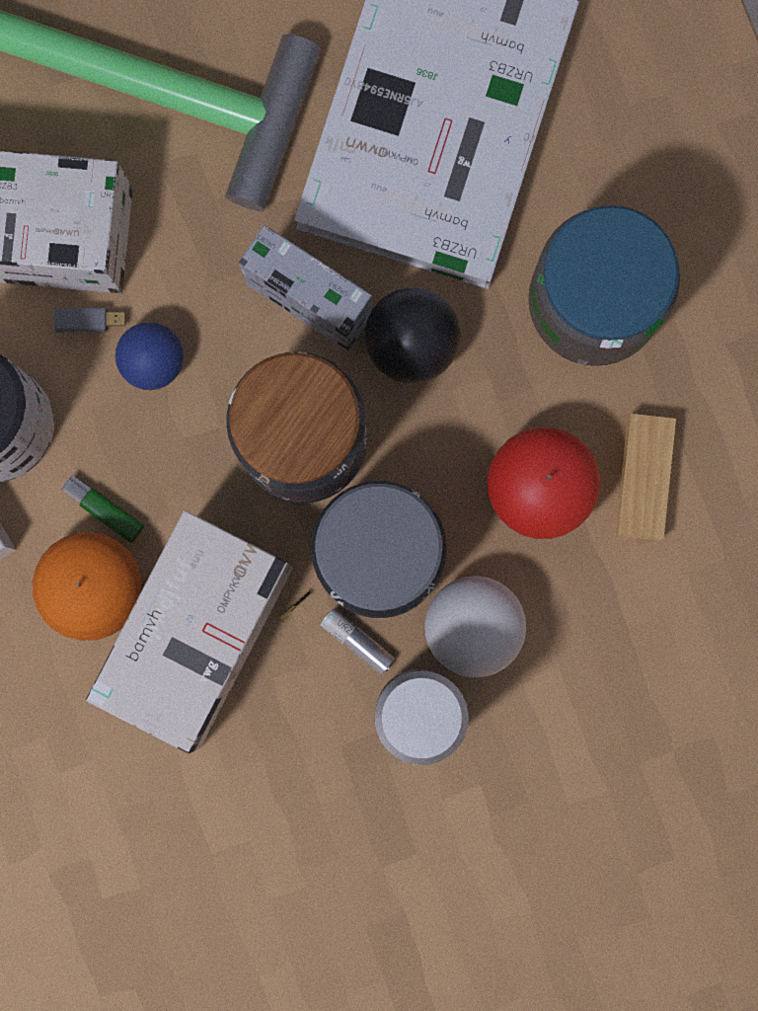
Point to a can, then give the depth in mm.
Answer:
(420, 717), 1120 mm

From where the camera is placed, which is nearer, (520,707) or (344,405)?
(344,405)

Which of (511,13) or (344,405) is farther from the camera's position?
(511,13)

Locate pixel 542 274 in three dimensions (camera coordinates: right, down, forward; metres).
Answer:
(0.098, -0.138, 1.190)

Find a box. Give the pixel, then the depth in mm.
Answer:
[306,287], 1199 mm

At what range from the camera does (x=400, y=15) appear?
49.63 inches

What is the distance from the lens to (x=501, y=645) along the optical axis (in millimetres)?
1200

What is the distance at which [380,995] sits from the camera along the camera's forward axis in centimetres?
124.0

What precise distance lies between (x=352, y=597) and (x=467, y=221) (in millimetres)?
258

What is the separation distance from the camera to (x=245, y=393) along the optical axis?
1140 mm

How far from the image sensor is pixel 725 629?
4.122 feet

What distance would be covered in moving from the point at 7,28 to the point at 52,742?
0.454 m

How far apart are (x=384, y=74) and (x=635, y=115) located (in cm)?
16.5

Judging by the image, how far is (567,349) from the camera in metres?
1.234

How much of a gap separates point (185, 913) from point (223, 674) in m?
0.169

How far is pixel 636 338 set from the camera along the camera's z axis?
1187mm

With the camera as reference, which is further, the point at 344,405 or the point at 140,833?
the point at 140,833

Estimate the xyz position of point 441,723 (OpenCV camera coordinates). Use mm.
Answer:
(35, 123, 1120)

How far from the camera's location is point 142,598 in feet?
3.892
